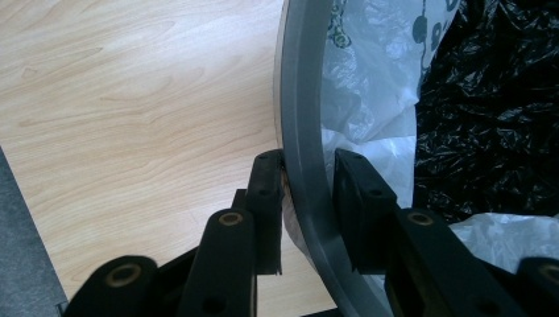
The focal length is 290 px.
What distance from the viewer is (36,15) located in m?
0.354

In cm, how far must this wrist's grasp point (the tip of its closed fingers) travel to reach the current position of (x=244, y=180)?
27.2

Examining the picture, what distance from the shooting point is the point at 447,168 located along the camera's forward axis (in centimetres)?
21.3

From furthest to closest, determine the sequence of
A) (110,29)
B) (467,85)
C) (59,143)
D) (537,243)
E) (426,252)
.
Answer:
1. (59,143)
2. (110,29)
3. (467,85)
4. (537,243)
5. (426,252)

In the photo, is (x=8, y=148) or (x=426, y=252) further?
(x=8, y=148)

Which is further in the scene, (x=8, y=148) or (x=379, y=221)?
(x=8, y=148)

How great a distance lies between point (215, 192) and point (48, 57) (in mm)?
273

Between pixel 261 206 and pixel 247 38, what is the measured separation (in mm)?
320

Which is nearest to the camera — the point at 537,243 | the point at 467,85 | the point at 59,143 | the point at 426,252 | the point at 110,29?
the point at 426,252

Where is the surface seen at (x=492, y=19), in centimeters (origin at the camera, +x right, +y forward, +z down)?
(12.7, 17.1, -8.4)

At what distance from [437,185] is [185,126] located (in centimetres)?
29.4

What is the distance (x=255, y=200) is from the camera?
77 millimetres

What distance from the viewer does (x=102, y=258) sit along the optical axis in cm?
40.3

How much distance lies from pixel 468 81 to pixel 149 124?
0.348 metres

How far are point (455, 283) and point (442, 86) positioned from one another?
0.631ft

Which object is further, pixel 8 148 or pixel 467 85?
pixel 8 148

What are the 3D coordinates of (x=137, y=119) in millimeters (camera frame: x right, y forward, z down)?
(-186, 371, -52)

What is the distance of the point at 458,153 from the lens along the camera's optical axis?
0.691 feet

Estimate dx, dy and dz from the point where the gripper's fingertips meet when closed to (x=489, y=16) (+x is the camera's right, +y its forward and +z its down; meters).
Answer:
(0.116, 0.057, -0.093)

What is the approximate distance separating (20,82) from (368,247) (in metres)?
0.479

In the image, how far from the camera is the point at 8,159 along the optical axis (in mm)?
384

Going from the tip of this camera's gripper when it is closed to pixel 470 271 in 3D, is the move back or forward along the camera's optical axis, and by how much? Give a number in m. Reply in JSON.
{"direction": "back", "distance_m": 0.060}

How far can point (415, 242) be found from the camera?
62 millimetres

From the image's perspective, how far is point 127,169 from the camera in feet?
1.253

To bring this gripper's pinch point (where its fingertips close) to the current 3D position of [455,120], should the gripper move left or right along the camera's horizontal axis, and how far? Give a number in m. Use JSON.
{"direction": "right", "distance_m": 0.121}

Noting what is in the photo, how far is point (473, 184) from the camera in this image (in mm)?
210

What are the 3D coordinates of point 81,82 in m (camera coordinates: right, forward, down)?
(-0.257, 0.366, -0.099)
